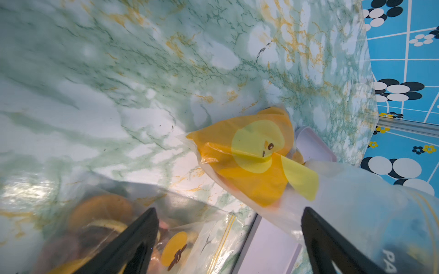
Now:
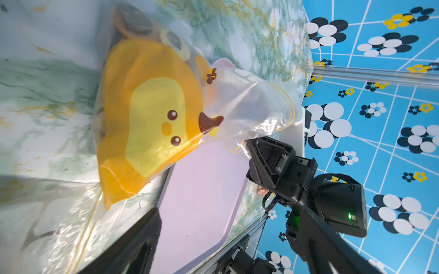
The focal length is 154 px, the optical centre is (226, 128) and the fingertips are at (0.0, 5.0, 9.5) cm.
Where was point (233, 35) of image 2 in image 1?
[316, 108]
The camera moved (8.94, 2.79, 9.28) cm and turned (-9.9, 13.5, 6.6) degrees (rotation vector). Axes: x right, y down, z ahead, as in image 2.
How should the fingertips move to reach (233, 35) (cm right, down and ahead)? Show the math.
Same point in image 1: (316, 108)
Lens distortion: small, but non-square pixels can throw off triangulation
Depth ≈ 25.1 cm
Right of the camera ≈ 1.1 cm
Down from the camera ≈ -14.3 cm
From the fingertips = (right, down, depth) - fingertips = (1.1, -14.3, 25.1) - (0.0, 5.0, 9.5) = (1.1, -19.3, 15.6) cm
Between the fingers? no
